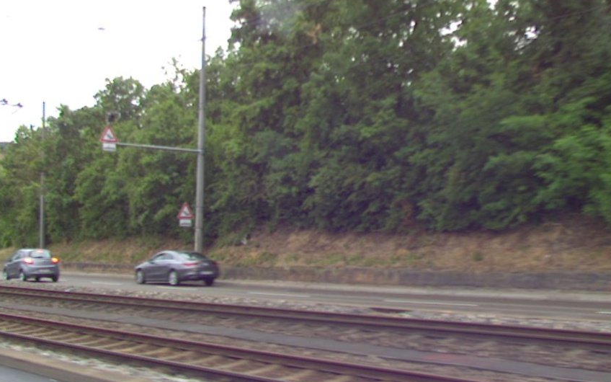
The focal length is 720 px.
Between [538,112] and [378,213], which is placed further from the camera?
[378,213]

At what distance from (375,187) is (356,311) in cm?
1130

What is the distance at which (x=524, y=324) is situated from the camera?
1146 cm

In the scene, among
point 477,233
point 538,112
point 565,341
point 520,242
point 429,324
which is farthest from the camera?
point 477,233

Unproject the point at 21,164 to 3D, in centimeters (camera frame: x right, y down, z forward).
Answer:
(-2405, -209, 6215)

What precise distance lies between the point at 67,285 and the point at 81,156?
25256mm

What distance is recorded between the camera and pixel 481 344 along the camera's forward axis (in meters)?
9.83

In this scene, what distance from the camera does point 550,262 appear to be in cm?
2026

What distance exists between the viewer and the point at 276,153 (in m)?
31.6

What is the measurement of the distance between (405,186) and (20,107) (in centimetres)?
1348

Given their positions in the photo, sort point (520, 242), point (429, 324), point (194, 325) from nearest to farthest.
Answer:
1. point (429, 324)
2. point (194, 325)
3. point (520, 242)

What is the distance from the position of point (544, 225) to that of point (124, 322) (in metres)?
13.2

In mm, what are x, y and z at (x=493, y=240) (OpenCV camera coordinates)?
(6011, 1535, 22670)

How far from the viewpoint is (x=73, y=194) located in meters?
52.7

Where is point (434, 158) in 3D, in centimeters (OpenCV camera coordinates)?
(442, -104, 2453)

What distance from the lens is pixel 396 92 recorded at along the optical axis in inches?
1042

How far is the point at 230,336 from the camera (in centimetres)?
1215

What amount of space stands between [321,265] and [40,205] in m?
36.7

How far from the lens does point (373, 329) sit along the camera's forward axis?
1174 cm

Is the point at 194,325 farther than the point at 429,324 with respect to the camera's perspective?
Yes

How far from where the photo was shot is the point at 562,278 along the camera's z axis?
1961cm

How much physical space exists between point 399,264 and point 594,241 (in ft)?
21.4

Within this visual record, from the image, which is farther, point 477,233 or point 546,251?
point 477,233
